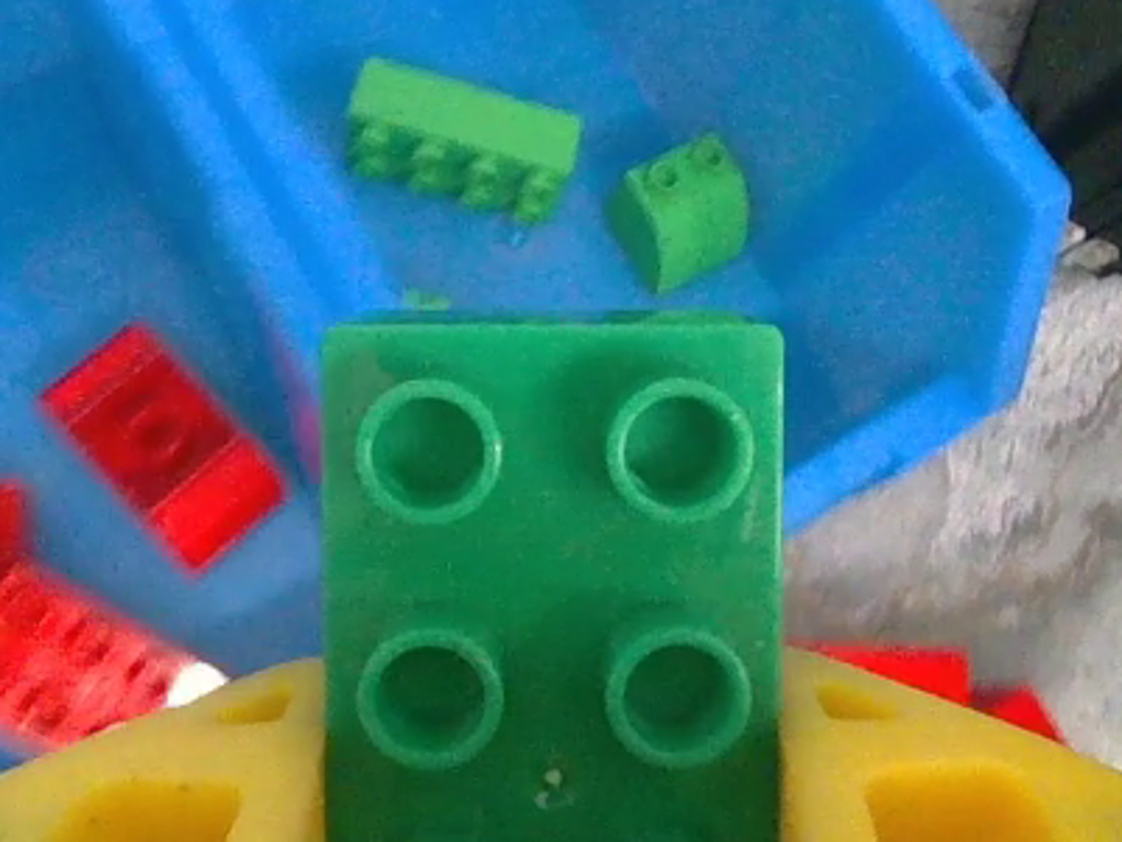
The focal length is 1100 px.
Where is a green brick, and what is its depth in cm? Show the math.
Location: (549, 558)
Edge pixels: (325, 644), (779, 644)
Size in pixels = 779 - 325 = 454 px
True size ≈ 3.0 cm
Depth = focal length × true size / size in pixels = 1100 × 3.0 / 454 = 7.3 cm
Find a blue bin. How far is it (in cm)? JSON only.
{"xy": [927, 205], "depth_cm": 26.2}
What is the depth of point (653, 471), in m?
0.07
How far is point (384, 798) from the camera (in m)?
0.07
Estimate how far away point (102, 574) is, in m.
0.28
